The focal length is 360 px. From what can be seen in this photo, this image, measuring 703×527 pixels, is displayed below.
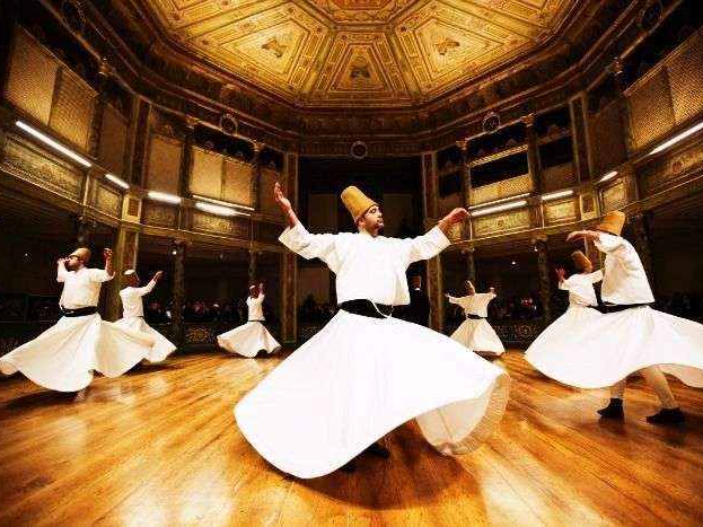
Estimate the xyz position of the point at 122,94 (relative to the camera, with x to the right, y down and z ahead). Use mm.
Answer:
(-5273, -3909, 8409)

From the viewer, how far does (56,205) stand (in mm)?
6238

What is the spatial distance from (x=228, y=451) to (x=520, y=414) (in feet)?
7.22

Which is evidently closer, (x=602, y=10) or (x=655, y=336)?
(x=655, y=336)

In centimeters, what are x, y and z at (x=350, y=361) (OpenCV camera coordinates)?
(0, 50, 180)

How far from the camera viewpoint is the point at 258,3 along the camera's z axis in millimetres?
7920

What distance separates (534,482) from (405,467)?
1.93 feet

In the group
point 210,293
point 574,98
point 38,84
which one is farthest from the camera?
point 210,293

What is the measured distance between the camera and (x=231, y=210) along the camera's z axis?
10.2 metres

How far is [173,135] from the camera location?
375 inches

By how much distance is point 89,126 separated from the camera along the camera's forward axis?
7285 millimetres

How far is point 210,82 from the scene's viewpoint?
32.4ft

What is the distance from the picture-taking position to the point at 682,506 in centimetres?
131

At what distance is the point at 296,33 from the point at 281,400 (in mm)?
9494

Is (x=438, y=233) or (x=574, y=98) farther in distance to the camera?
(x=574, y=98)

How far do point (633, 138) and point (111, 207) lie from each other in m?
11.0

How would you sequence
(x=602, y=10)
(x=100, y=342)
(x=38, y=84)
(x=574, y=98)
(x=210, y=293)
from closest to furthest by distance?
(x=100, y=342) → (x=38, y=84) → (x=602, y=10) → (x=574, y=98) → (x=210, y=293)

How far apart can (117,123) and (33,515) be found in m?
8.86

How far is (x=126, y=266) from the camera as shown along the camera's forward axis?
26.6 feet

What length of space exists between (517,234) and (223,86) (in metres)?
9.02

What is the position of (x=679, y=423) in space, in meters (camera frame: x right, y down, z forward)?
(2.30, 1.12, 2.41)

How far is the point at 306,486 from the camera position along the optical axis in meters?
1.56

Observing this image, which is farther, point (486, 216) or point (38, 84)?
point (486, 216)
